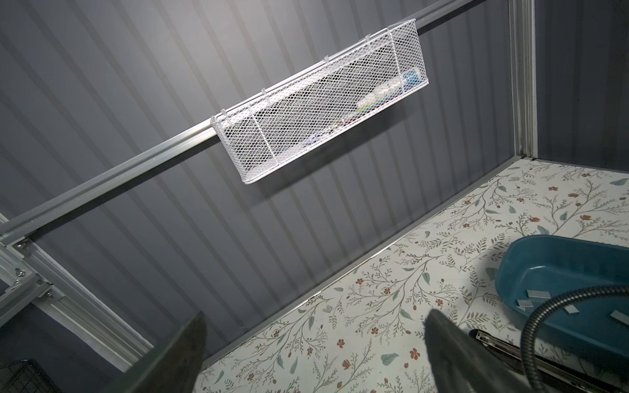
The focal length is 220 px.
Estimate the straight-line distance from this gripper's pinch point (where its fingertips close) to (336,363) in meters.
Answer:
0.421

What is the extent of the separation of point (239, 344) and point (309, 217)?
0.356 meters

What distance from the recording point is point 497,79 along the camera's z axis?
617 mm

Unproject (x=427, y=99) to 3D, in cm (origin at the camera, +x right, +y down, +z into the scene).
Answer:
(29.0, -23.5, 57.2)

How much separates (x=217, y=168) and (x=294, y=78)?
0.239m

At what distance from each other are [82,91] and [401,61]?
563mm

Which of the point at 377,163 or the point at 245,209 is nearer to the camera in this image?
the point at 245,209

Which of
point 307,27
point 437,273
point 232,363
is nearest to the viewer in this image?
point 307,27

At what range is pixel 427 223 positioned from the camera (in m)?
0.622

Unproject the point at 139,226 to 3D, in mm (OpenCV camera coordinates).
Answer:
(-371, 59, 465)

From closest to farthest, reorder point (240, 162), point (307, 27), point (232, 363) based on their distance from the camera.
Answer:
point (240, 162) → point (307, 27) → point (232, 363)

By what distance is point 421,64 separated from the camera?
42.3cm

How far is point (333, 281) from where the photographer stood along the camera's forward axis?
0.609 m

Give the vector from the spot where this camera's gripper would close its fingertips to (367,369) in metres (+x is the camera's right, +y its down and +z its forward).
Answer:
(0.095, 0.242, 0.306)

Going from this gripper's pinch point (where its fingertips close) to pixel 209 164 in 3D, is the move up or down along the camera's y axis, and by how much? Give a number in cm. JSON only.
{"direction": "up", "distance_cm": 11.5}

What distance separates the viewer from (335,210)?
59.0 centimetres

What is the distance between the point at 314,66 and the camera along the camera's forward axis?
0.468 m

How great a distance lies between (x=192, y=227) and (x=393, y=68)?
516mm

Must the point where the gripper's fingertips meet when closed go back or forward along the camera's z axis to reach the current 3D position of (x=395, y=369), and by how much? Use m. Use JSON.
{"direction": "forward", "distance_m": 0.285}

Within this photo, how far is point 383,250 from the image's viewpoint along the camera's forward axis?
2.056 ft

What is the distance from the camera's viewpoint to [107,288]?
0.481 metres

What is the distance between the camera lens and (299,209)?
0.559 meters

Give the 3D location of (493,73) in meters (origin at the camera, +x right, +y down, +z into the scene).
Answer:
(0.490, -0.315, 0.606)

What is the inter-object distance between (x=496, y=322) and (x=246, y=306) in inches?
21.48

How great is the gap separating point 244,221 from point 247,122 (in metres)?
0.245

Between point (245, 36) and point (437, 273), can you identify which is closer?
point (245, 36)

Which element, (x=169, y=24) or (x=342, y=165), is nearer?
(x=169, y=24)
